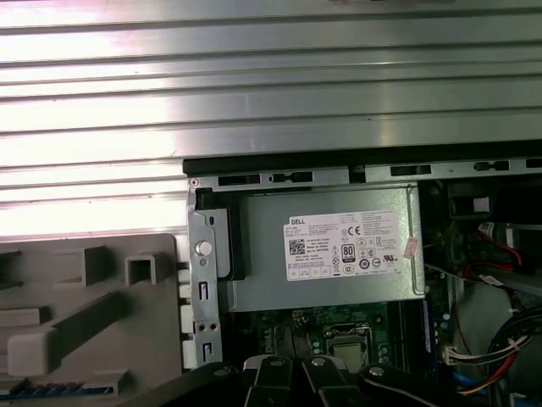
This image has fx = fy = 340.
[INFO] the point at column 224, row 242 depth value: 21.0 cm
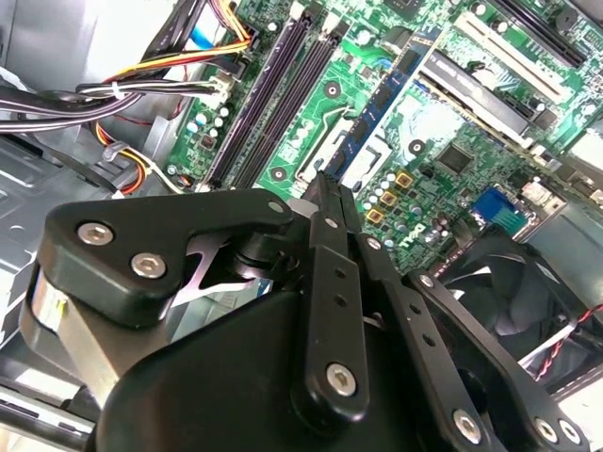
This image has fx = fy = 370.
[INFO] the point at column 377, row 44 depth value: 24.3 cm
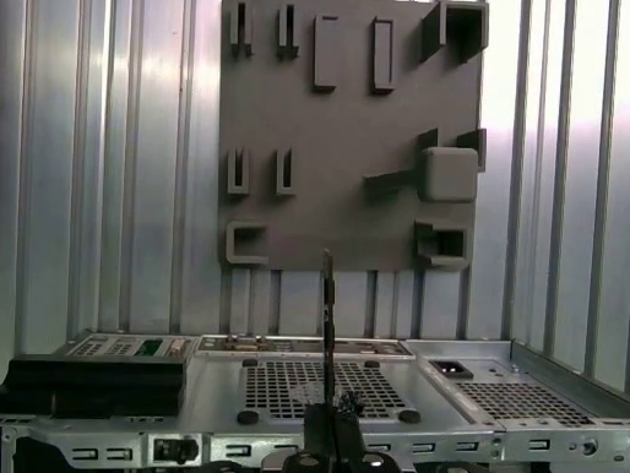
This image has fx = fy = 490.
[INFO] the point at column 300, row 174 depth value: 38.2 cm
